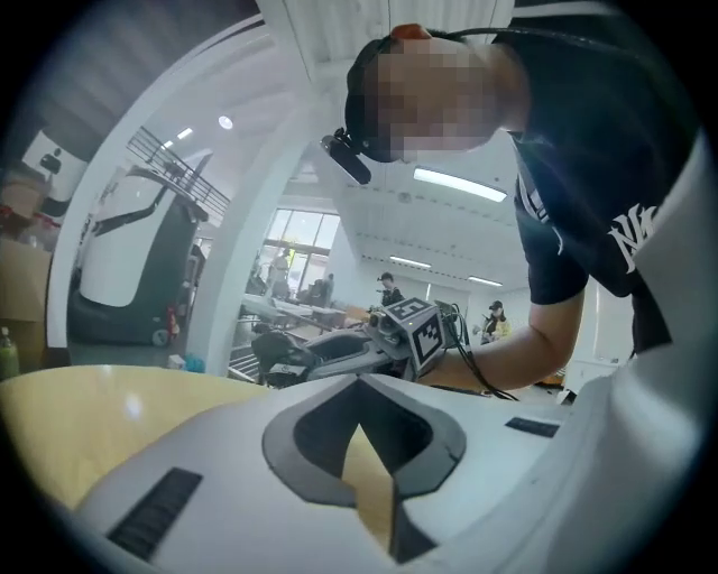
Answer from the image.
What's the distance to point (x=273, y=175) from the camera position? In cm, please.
around 99 centimetres
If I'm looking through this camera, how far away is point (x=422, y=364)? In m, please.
around 0.20 metres
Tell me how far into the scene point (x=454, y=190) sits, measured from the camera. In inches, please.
around 84 inches
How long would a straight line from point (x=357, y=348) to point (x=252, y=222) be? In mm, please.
around 1134 millimetres
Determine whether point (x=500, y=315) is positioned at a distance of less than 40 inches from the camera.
no
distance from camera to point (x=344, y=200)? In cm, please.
around 283 centimetres
